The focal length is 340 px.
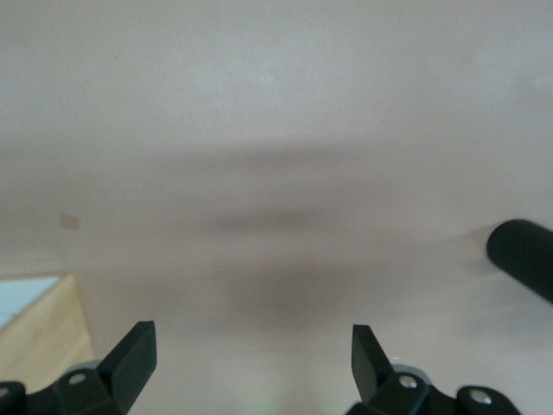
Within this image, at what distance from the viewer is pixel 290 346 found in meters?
0.61

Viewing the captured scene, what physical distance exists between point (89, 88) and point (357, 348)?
1.660 feet

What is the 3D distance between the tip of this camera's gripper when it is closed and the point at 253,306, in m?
0.44

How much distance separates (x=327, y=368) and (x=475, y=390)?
1.936 feet

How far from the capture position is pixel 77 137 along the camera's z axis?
0.49 m

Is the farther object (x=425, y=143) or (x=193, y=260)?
(x=193, y=260)

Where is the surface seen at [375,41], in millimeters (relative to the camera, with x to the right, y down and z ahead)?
(138, -238, 474)

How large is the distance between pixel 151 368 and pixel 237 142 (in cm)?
39.5

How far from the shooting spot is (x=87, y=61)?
0.46 m

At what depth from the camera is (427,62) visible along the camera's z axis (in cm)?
48.6

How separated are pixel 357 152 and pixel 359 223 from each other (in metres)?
0.12

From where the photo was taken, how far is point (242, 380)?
628 millimetres

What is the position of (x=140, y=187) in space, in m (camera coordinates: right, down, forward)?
(-0.214, -0.034, 0.516)

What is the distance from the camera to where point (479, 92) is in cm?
50.1

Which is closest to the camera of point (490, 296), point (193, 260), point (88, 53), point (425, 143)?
point (88, 53)

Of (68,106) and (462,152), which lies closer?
(68,106)

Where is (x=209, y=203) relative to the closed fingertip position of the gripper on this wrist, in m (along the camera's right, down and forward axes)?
(-0.098, -0.068, 0.364)

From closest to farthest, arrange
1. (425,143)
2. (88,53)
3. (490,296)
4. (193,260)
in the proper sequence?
(88,53)
(425,143)
(193,260)
(490,296)

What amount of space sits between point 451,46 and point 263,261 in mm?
434

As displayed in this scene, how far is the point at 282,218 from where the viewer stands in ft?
1.78

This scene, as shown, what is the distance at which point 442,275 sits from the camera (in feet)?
1.92

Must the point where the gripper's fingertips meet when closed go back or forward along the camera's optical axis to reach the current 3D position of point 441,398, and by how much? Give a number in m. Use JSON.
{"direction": "back", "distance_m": 0.060}

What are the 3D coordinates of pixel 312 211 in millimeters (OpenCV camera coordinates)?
(54, 4, 541)

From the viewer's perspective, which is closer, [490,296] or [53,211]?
[53,211]

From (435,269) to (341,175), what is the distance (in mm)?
243

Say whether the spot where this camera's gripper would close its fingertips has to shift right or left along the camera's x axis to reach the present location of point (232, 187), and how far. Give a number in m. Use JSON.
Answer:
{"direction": "left", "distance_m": 0.062}

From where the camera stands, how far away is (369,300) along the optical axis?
0.59 metres
